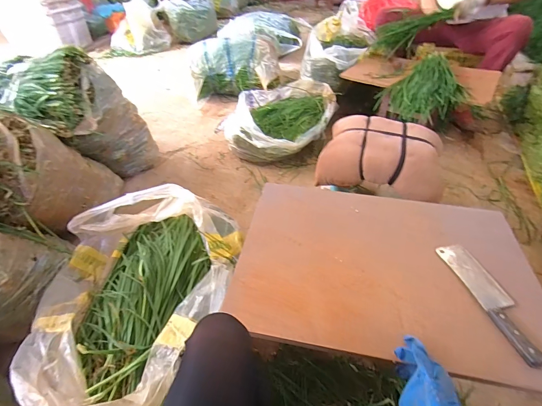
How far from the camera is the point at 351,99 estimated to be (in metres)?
2.096

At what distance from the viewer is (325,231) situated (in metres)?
0.731

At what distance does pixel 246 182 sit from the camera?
53.46 inches

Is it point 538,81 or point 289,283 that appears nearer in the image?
point 289,283

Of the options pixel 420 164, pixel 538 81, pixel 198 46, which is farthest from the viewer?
pixel 198 46

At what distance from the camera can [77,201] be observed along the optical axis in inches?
37.39

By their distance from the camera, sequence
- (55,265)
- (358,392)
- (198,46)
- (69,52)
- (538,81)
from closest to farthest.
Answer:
(358,392) → (55,265) → (69,52) → (538,81) → (198,46)

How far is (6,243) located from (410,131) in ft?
3.782

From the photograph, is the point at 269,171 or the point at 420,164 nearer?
the point at 420,164

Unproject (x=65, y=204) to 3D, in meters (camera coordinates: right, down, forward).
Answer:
(-0.609, 0.003, 0.909)

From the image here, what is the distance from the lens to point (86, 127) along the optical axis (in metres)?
1.005

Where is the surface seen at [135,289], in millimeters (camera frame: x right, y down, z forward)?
(-289, 184, 656)

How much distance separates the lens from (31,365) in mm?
533

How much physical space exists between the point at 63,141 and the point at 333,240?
88.5cm

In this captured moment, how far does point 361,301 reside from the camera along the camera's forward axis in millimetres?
588

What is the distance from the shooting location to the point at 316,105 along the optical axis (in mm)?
1553

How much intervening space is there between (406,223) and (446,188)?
2.447ft

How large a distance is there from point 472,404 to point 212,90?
1.896 meters

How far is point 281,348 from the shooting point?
81.4cm

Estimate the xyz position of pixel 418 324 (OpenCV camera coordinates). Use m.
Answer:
(0.262, 0.217, 0.549)

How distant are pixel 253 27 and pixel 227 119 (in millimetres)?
1291

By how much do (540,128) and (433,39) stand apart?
29.19 inches

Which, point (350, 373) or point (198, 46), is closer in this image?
point (350, 373)
